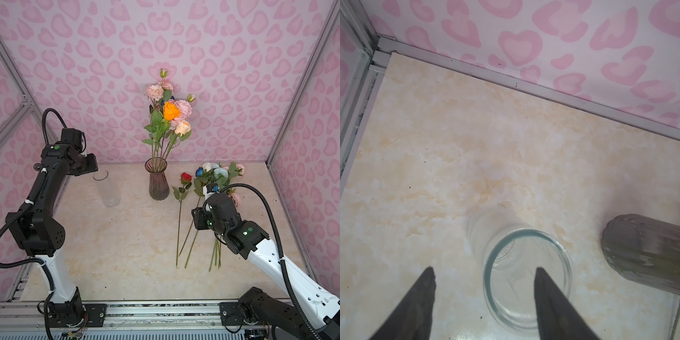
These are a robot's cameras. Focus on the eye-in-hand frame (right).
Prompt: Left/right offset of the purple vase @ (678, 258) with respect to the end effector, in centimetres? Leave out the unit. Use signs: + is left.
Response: -23.9

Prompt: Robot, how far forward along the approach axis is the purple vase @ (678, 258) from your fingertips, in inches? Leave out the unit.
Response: 3.8

